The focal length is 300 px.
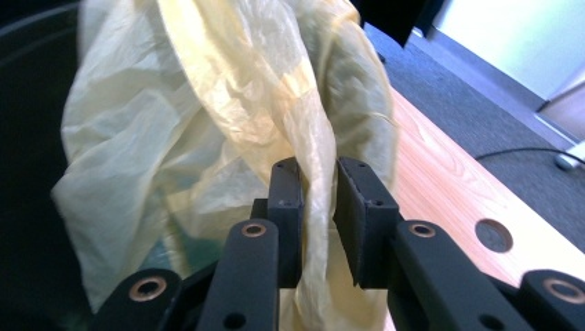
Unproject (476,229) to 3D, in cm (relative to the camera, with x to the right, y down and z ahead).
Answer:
(25.8, 9.0, 41.6)

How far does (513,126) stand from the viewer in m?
1.420

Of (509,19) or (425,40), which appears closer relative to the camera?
(509,19)

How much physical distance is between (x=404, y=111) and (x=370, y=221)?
518 millimetres

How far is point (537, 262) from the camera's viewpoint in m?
0.389

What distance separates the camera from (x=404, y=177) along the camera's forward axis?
18.08 inches

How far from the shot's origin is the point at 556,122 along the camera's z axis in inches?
56.18

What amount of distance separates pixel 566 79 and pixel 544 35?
0.226m

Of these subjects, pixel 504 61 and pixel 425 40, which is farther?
pixel 425 40

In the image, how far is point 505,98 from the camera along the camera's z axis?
4.972 ft

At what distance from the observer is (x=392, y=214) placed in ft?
0.243

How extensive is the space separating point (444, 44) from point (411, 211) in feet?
5.472

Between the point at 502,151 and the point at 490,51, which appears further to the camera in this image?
the point at 490,51

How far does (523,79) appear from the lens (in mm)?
1487

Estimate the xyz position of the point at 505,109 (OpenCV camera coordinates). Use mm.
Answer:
(1065, -276, 1483)

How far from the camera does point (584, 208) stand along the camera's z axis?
1.172 meters

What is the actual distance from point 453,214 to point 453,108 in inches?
48.93

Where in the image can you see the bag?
(228, 90)
